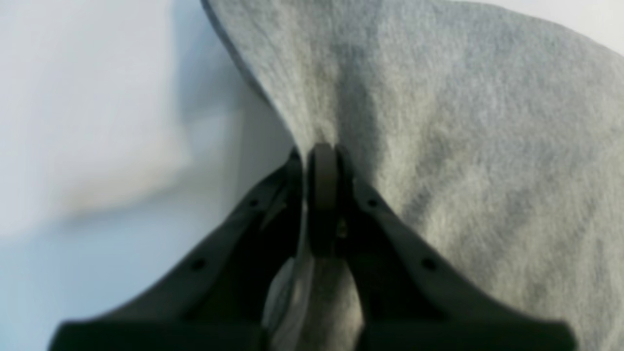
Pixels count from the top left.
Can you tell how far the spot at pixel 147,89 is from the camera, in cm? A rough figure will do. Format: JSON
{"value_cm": 13}
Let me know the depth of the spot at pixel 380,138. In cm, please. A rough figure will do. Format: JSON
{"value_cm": 14}
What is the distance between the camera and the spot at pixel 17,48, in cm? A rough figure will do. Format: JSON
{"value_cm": 13}
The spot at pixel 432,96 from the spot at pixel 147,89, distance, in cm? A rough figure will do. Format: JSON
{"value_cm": 15}
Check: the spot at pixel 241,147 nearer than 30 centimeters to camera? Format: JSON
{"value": true}
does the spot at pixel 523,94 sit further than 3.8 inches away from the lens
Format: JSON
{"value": true}
